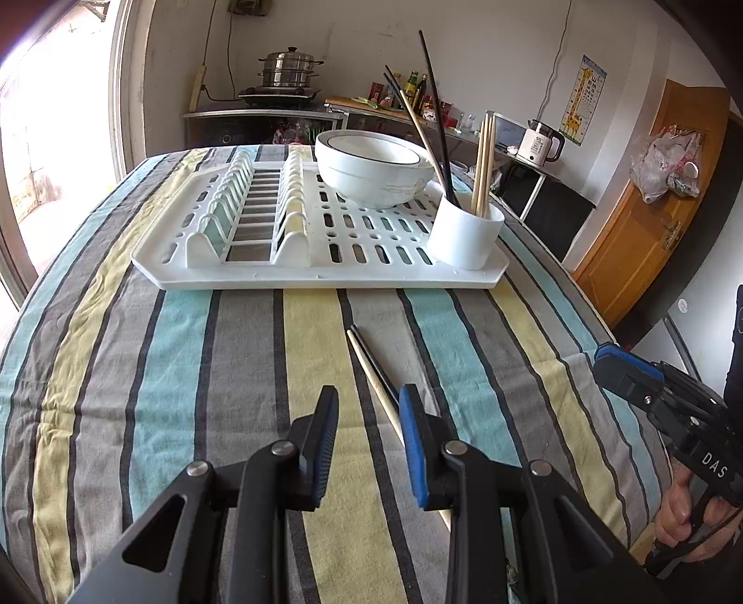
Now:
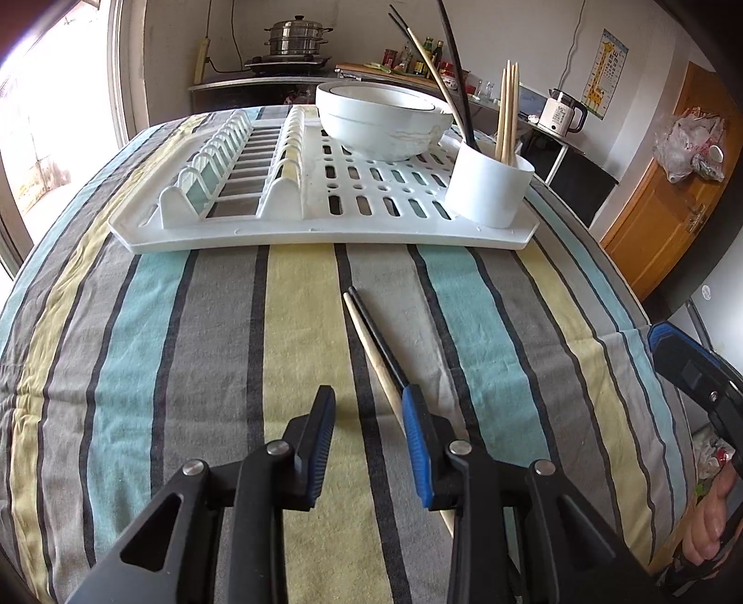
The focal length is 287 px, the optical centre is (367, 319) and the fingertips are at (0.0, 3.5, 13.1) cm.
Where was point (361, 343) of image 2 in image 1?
[363, 369]
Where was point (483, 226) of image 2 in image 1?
[459, 269]
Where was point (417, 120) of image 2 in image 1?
[404, 174]
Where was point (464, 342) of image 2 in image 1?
[443, 367]
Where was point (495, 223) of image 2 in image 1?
[470, 266]
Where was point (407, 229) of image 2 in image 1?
[396, 276]
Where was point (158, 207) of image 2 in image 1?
[180, 247]
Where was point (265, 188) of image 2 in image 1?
[274, 236]
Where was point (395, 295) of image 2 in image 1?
[387, 331]
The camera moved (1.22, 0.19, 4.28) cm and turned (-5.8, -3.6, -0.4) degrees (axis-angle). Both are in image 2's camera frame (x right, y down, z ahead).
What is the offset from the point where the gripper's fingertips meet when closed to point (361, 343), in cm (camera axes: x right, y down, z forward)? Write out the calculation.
Same point in image 1: (363, 369)
Lens distortion: small
Corrected for the turn = (363, 369) rotated by (5.8, 3.6, 0.4) degrees = (381, 340)
Parallax in x = 381 - 361 = 20 px
Pixels from centre = 381 - 367 = 14 px
Depth = (focal length · move right - pixels from centre · move ahead) / parallax = (287 · 1.22 - 14 · 4.28) / 20 = (350.14 - 59.92) / 20 = 290.22 / 20 = 14.5 cm
Right of the camera = (x - centre x) · depth / focal length = (361 - 367) · 14.5 / 287 = -0.3 cm
Down from the camera = (y - centre y) · depth / focal length = (343 - 319) · 14.5 / 287 = 1.2 cm
From the fingertips = (right, down, depth) - fingertips = (-0.3, 1.2, 14.5) - (0.0, 3.5, 13.1) = (-0.3, -2.3, 1.4) cm
Between the fingers? no
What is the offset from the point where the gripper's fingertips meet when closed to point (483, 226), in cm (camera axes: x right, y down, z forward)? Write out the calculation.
Same point in image 1: (459, 269)
Lens distortion: too large to triangulate
Depth by eye ≈ 21.9 cm
Right of the camera ≈ 9.8 cm
Down from the camera ≈ -7.9 cm
From the fingertips = (right, down, depth) - fingertips = (9.8, -7.9, 21.9) - (0.0, 3.5, 13.1) = (9.8, -11.4, 8.8) cm
Between the fingers? no
